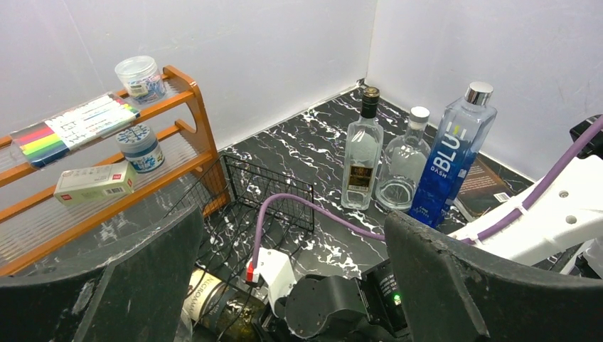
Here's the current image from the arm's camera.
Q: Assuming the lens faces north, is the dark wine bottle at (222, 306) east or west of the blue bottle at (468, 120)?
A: west
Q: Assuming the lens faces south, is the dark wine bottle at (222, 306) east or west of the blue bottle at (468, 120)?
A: east
